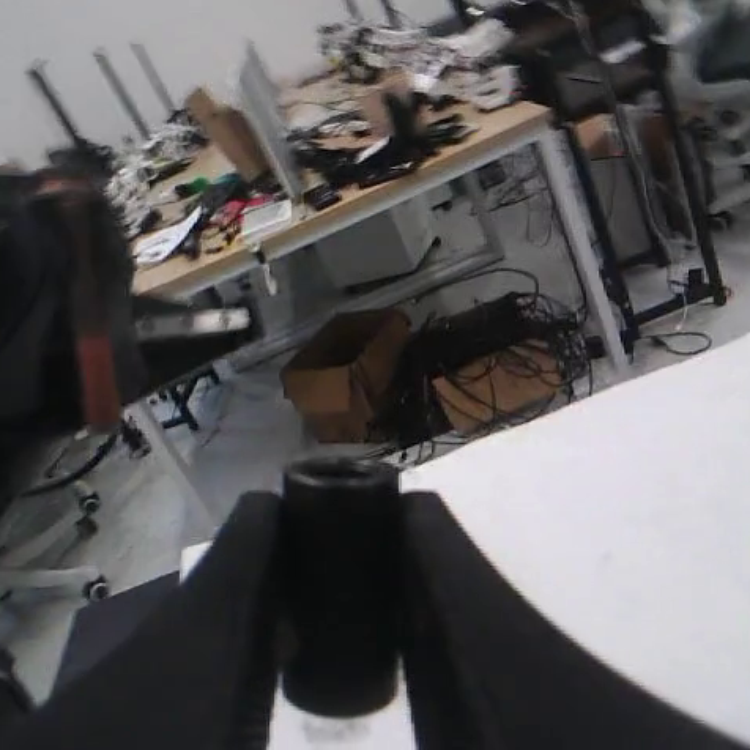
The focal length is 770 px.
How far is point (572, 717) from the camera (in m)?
0.06
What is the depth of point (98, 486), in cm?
275.6
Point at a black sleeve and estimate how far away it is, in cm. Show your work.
Position in the image: (339, 599)
Opposite edges: (339, 457), (346, 717)
Apparent size = sqrt((346 - 339)**2 + (717 - 457)**2) = 260 px
Actual size ~ 3.5 cm
Distance = focal length * actual size / apparent size = 770 * 3.5 / 260 = 10.4 cm
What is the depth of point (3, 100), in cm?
418.0
